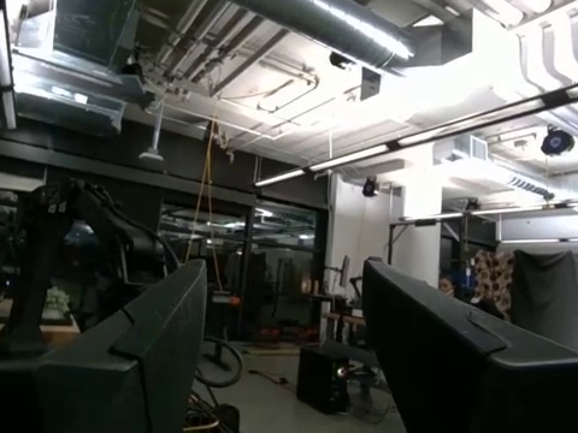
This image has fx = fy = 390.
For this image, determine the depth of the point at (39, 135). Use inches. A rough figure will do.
151 inches
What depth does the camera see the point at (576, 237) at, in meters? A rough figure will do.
4.87 meters
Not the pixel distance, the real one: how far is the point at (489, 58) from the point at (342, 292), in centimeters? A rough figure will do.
286 centimeters
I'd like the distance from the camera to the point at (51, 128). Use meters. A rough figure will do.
3.92 meters
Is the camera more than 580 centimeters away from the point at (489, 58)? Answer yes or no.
No
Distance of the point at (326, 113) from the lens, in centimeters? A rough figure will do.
402 centimeters
